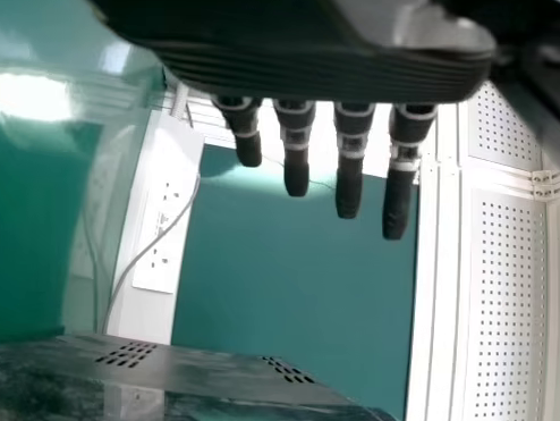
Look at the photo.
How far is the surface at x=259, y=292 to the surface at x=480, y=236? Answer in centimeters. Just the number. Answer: 49.0
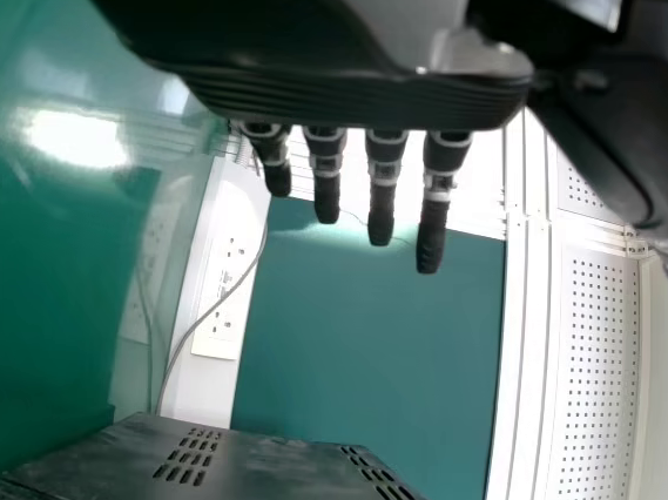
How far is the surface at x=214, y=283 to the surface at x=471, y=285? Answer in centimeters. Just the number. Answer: 44.2
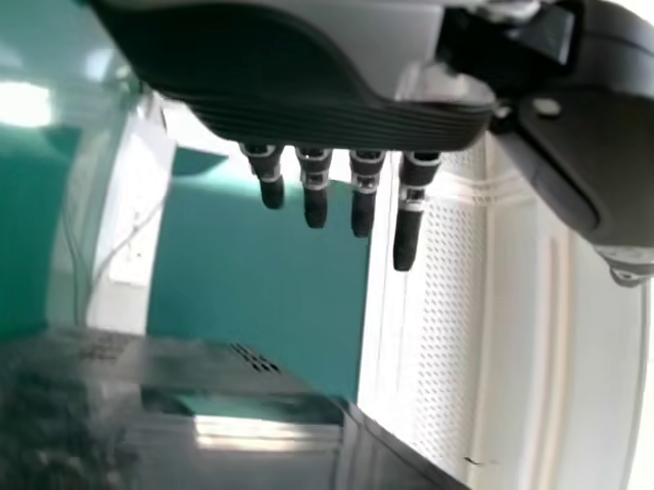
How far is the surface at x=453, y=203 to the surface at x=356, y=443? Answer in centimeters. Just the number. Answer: 91.2
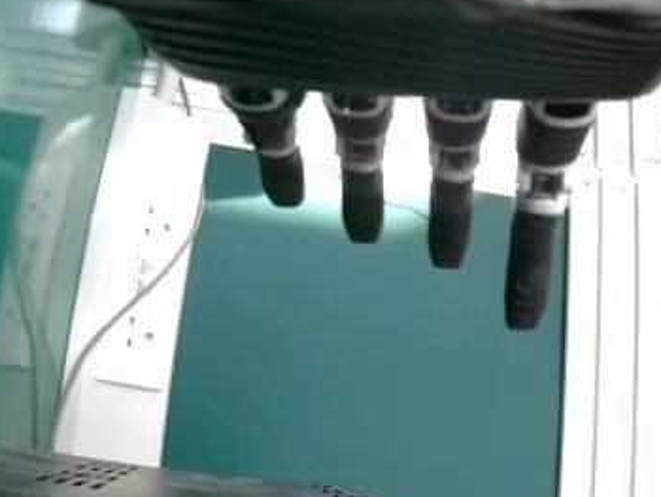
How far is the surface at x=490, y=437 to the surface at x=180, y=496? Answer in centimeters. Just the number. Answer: 53.4
